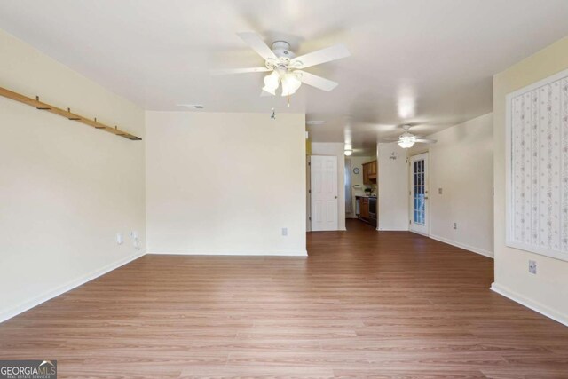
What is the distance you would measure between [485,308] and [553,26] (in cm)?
238

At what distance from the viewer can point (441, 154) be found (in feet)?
16.7

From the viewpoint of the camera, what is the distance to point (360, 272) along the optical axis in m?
3.25

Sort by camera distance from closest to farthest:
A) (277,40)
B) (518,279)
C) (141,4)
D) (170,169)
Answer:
1. (141,4)
2. (277,40)
3. (518,279)
4. (170,169)

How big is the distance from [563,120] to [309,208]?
468 cm

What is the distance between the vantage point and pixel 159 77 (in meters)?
2.72

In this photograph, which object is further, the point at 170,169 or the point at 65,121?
the point at 170,169

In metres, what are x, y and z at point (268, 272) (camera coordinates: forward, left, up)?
(3.19, 0.20, -1.10)

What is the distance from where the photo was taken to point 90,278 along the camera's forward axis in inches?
112

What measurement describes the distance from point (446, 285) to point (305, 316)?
181cm

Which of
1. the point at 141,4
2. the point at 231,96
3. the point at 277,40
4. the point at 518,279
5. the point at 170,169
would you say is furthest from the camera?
the point at 170,169

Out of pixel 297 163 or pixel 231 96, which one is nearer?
pixel 231 96

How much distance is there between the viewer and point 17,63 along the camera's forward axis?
6.77 ft

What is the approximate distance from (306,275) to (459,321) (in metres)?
1.60

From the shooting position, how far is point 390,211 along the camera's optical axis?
6.45 metres

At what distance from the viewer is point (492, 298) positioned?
2.44 meters

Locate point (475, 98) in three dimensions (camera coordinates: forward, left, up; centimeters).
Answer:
(330, -260, 123)

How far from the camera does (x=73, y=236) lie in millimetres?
2641

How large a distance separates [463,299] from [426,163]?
12.8 ft

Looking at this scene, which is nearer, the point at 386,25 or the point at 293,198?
the point at 386,25

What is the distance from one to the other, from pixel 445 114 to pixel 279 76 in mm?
3349

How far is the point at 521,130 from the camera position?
7.74 feet

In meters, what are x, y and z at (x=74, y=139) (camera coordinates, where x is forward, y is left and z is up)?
(2.64, 2.29, 0.54)
